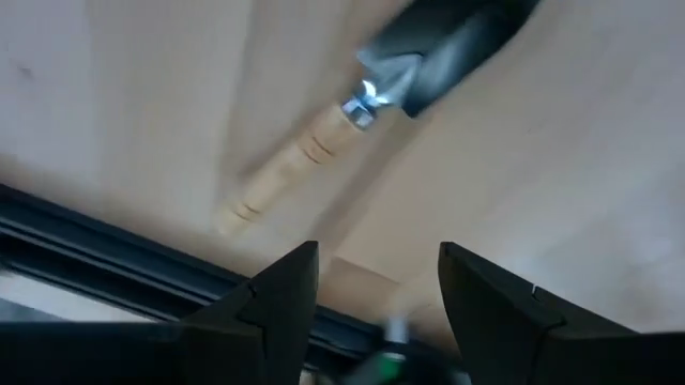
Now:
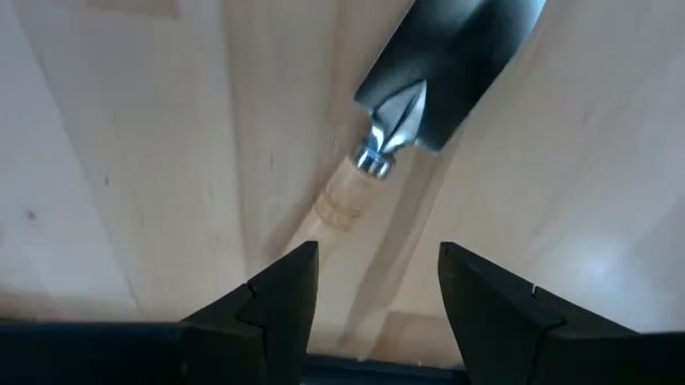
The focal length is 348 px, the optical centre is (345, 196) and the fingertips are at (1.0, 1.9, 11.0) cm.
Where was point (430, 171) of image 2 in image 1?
[404, 134]
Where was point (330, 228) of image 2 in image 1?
[306, 159]
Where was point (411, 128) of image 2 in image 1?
[396, 94]
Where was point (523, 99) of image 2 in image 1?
[491, 97]
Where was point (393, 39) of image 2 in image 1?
[404, 12]
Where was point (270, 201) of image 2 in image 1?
[257, 125]
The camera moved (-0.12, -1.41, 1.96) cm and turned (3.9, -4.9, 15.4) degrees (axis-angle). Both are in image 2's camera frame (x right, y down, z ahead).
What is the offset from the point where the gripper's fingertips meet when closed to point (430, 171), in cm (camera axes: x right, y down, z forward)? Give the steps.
Same point in image 1: (404, 134)
Lens distortion: small
Corrected for the turn = (404, 134) rotated by (-3.9, 4.9, -15.4) degrees = (418, 140)
Disparity in y = 140 - 171 = -31 px
Pixels from centre = 140 - 196 = -56 px
Depth = (focal length × move down - pixels from centre × move ahead) / disparity = (348 × (-1.41) - (-56) × 1.96) / (-31) = (-490.68 - (-109.76)) / (-31) = -380.92 / (-31) = 12.3 cm
Right of the camera = (x - centre x) × depth / focal length = (430 - 345) × 12.3 / 348 = 3.0 cm
Down from the camera = (y - centre y) × depth / focal length = (171 - 196) × 12.3 / 348 = -0.9 cm
Offset = (right, down, depth) - fingertips = (3.0, -0.9, 12.3) - (1.0, 1.9, 11.0) = (2.0, -2.8, 1.3) cm
Would the fingertips close on that exact spot? no
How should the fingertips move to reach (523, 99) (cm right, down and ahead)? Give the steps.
Same point in image 1: (491, 97)
Lens distortion: small
Corrected for the turn = (491, 97) rotated by (-3.9, 4.9, -15.4) degrees = (494, 79)
Disparity in x = 494 - 523 = -29 px
Pixels from centre = 494 - 345 = 149 px
Depth = (focal length × move right - pixels from centre × move ahead) / disparity = (348 × (-0.12) - 149 × 1.96) / (-29) = (-41.76 - 292.04) / (-29) = -333.8 / (-29) = 11.5 cm
Right of the camera = (x - centre x) × depth / focal length = (523 - 345) × 11.5 / 348 = 5.9 cm
Down from the camera = (y - centre y) × depth / focal length = (99 - 196) × 11.5 / 348 = -3.2 cm
Offset = (right, down, depth) - fingertips = (5.9, -3.2, 11.5) - (1.0, 1.9, 11.0) = (4.9, -5.1, 0.5) cm
Would the fingertips close on that exact spot? no
